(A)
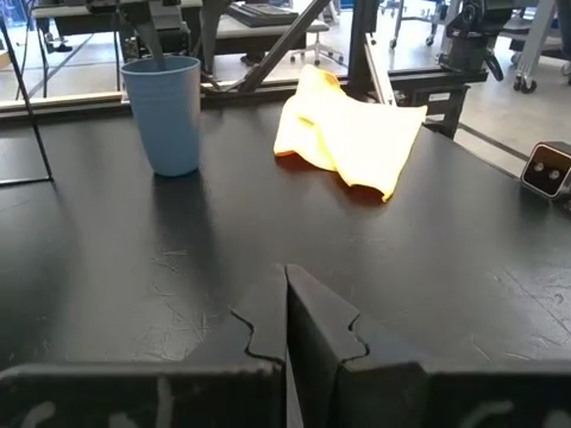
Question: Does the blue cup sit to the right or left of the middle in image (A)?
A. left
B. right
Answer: A. left

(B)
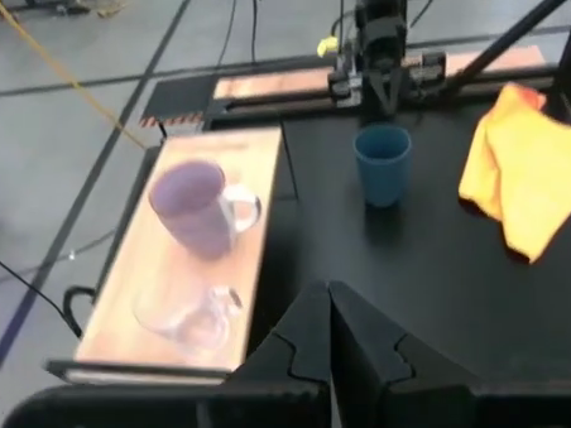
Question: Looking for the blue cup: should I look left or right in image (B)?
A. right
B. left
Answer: A. right

